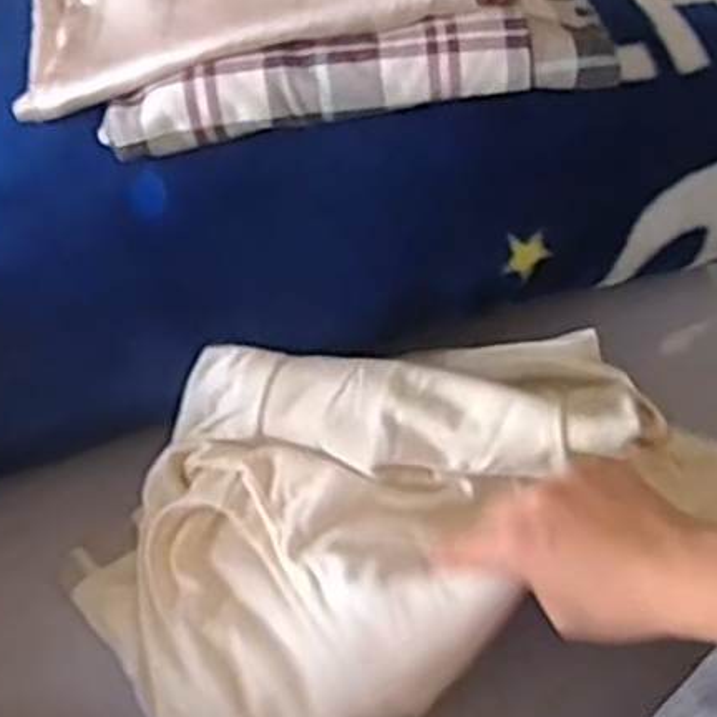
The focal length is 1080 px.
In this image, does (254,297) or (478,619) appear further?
(254,297)

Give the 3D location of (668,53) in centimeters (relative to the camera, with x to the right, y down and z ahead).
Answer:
(18.3, -18.0, 61.0)

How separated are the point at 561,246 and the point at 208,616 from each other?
0.916 feet

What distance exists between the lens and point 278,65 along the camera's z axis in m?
0.575

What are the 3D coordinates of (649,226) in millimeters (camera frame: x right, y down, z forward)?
(174, -79, 626)

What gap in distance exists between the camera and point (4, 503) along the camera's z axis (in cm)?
64.3

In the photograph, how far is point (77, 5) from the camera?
66.0 centimetres

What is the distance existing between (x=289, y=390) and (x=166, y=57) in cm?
19.2

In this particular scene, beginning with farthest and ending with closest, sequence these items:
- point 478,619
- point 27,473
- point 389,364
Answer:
1. point 27,473
2. point 389,364
3. point 478,619

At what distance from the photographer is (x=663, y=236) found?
63.3 cm

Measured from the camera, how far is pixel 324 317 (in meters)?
0.597

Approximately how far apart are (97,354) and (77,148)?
11.5cm

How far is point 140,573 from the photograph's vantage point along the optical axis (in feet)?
2.012

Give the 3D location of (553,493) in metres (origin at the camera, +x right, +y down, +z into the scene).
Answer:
(0.089, 0.060, 0.487)

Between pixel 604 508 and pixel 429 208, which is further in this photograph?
pixel 429 208

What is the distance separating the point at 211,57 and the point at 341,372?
0.183 metres

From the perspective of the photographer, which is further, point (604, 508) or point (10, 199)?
point (10, 199)

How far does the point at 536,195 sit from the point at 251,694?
0.301m

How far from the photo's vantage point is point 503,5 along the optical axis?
22.31 inches

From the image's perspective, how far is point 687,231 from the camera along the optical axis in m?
0.635

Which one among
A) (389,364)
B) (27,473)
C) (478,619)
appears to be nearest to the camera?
(478,619)

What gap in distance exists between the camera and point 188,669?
57.1 cm

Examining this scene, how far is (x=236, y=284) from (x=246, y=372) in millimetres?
48
